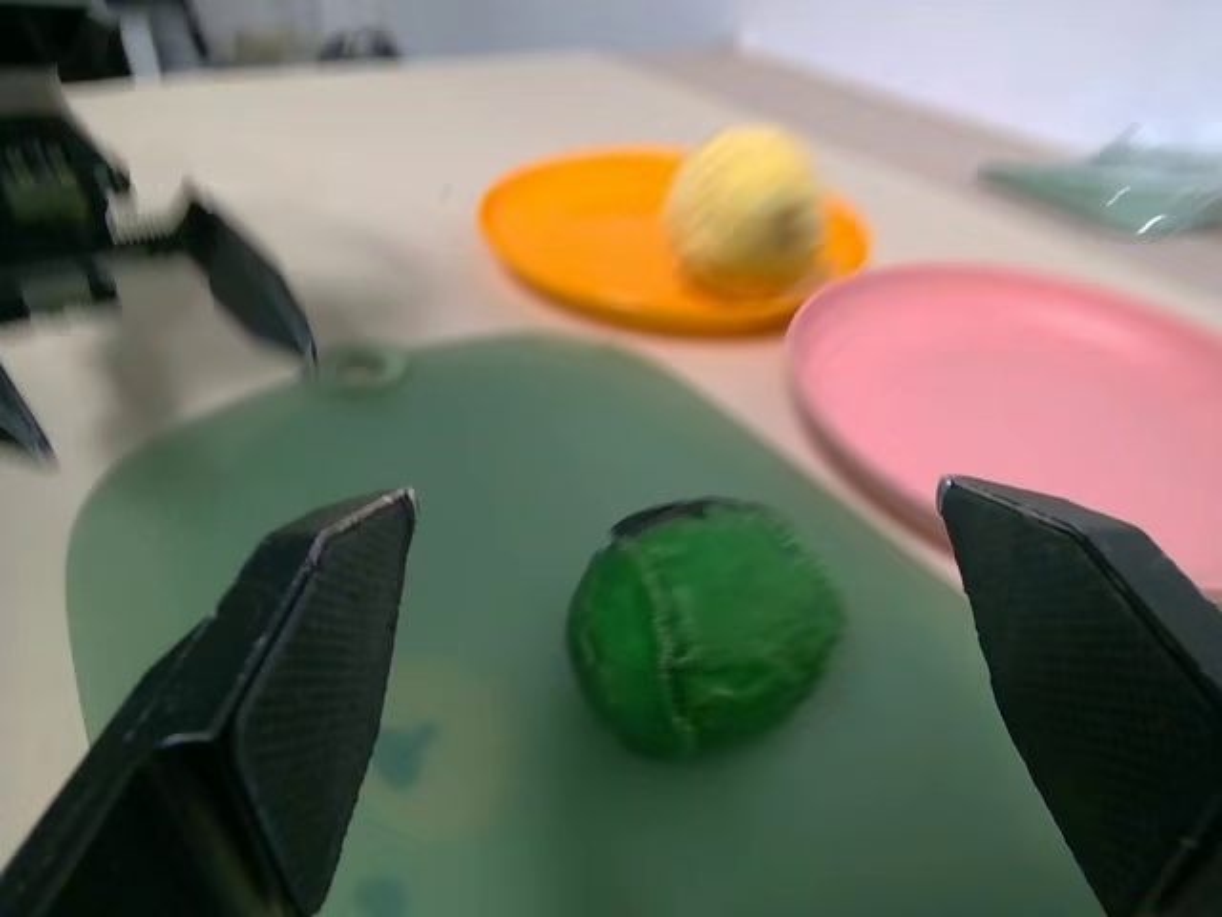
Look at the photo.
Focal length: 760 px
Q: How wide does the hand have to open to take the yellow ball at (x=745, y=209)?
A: I'd say 6.9 centimetres.
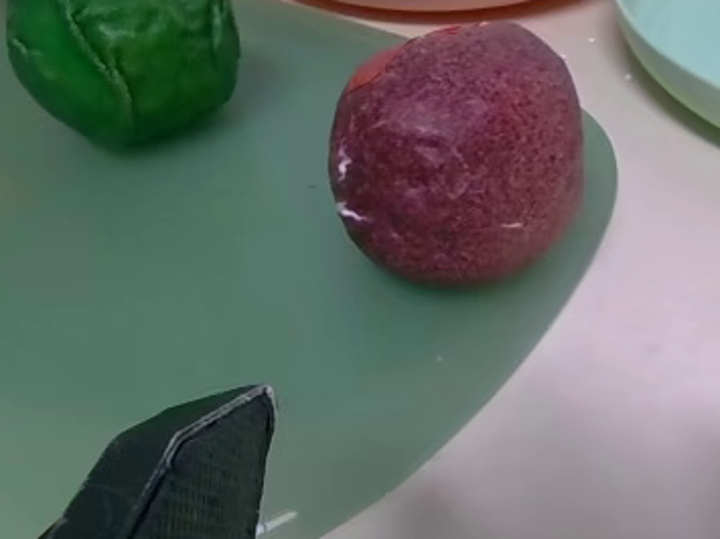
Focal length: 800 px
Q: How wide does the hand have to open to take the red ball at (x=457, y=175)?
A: I'd say 5.7 centimetres.
